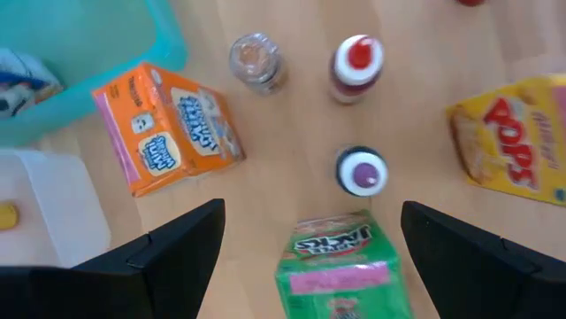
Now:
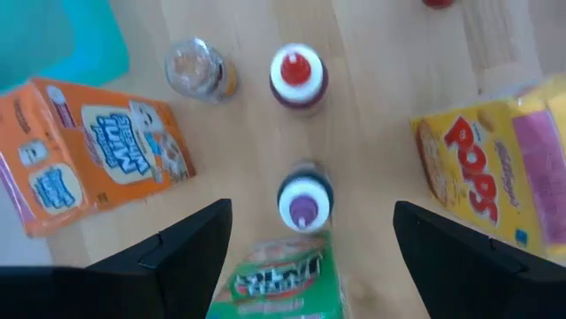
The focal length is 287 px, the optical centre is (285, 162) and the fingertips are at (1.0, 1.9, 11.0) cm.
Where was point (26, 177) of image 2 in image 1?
[135, 143]
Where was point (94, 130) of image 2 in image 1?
[179, 108]
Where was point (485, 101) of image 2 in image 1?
[526, 78]
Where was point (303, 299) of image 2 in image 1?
[364, 254]
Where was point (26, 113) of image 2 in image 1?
[139, 89]
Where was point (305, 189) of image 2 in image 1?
[366, 158]
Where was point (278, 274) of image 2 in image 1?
[332, 239]
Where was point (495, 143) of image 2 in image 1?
[535, 114]
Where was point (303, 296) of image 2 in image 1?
[362, 252]
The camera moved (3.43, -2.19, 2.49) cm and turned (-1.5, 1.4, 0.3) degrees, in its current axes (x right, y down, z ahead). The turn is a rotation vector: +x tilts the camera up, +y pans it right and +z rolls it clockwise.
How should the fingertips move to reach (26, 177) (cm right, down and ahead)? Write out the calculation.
Match in image 1: (135, 143)
Lens distortion: small
Corrected for the turn = (135, 143) rotated by (1.5, -1.4, -0.3) degrees = (126, 136)
Disparity in x = 126 − 26 = 100 px
Pixels from centre = 126 − 285 = -159 px
Depth = (focal length × move right − pixels from centre × move ahead) / disparity = (287 × 3.43 − (-159) × 2.49) / 100 = (984.41 − (-395.91)) / 100 = 1380.32 / 100 = 13.8 cm
Right of the camera ≈ -12.7 cm
Down from the camera ≈ 0.7 cm
Offset = (right, down, depth) − fingertips = (-12.7, 0.7, 13.8) − (1.0, 1.9, 11.0) = (-13.7, -1.2, 2.8) cm
If I closed now, would that point be between the fingertips? no
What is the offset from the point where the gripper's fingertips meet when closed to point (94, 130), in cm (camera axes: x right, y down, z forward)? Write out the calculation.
Match in image 1: (179, 108)
Lens distortion: small
Corrected for the turn = (179, 108) rotated by (1.5, -1.4, -0.3) degrees = (170, 100)
Disparity in x = 170 − 94 = 76 px
Pixels from centre = 170 − 285 = -115 px
Depth = (focal length × move right − pixels from centre × move ahead) / disparity = (287 × 3.43 − (-115) × 2.49) / 76 = (984.41 − (-286.35)) / 76 = 1270.76 / 76 = 16.7 cm
Right of the camera ≈ -11.3 cm
Down from the camera ≈ -1.9 cm
Offset = (right, down, depth) − fingertips = (-11.3, -1.9, 16.7) − (1.0, 1.9, 11.0) = (-12.3, -3.8, 5.7) cm
If I closed now, would that point be between the fingertips? no
